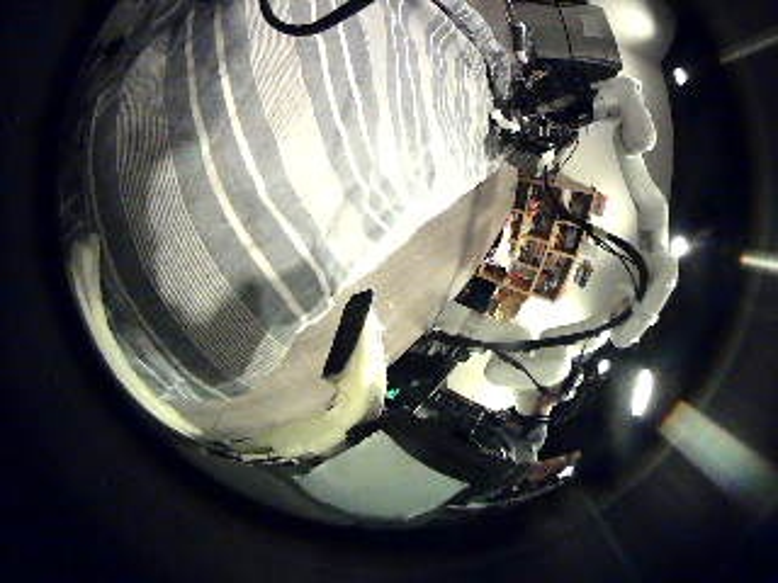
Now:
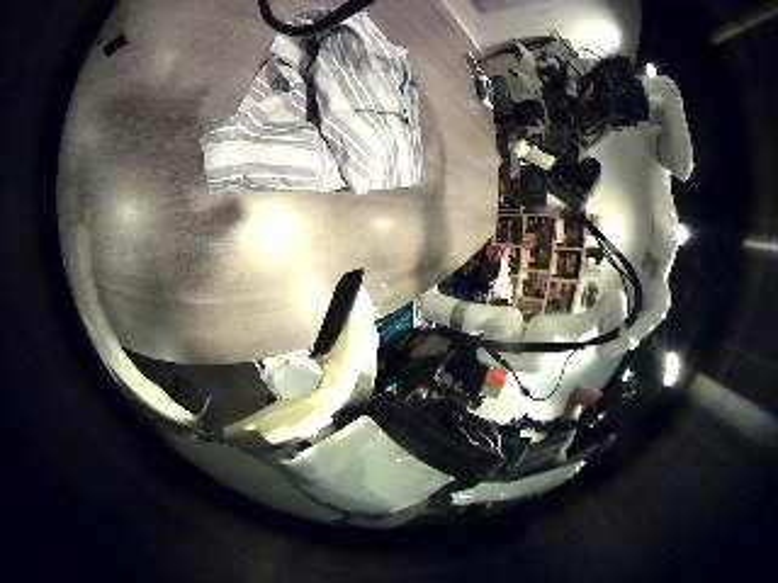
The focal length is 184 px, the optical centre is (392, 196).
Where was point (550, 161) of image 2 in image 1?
moved
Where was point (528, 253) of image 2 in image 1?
[530, 220]
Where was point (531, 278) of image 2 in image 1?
[529, 245]
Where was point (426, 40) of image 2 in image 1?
out of view
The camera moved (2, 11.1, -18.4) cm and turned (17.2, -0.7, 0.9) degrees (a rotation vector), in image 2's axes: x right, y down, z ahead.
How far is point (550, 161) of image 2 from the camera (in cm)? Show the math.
Match in image 1: it moved, so can't triangulate
Depth ≈ 18.2 cm
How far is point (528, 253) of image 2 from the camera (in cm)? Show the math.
Match in image 1: (530, 220)
Lens distortion: too large to triangulate
Depth ≈ 188.1 cm
